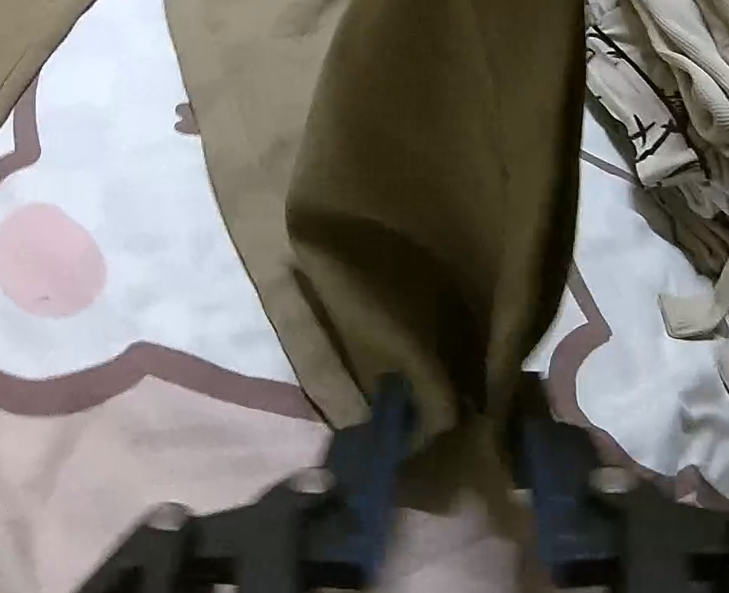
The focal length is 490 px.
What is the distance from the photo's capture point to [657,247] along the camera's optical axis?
24.4cm

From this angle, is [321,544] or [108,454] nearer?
[321,544]

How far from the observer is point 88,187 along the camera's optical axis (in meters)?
0.16

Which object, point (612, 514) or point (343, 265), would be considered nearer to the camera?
point (612, 514)

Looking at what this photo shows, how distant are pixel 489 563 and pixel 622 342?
0.12m

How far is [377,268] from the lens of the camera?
136 mm

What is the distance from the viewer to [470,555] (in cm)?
13.2

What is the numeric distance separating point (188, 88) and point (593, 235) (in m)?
0.22

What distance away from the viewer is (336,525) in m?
0.08

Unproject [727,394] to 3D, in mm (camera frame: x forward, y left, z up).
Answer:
(185, -171, -52)

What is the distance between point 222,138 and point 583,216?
187mm

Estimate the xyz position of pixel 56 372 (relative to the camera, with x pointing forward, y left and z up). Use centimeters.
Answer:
(12.7, 9.6, -2.4)

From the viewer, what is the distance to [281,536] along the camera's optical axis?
2.88 inches

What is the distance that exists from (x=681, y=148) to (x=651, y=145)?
0.083 ft

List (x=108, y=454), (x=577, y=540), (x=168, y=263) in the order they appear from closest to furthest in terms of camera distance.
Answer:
(x=577, y=540) < (x=108, y=454) < (x=168, y=263)

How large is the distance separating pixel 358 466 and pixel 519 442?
36 mm

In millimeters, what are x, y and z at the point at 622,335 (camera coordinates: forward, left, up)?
(196, -114, -19)

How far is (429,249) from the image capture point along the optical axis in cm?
12.2

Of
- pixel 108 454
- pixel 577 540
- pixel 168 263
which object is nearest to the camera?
pixel 577 540

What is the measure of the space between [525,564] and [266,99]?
8.69 inches

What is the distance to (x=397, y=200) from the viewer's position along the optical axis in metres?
0.12

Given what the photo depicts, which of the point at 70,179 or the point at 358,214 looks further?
the point at 70,179

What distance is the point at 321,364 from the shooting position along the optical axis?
0.15 m
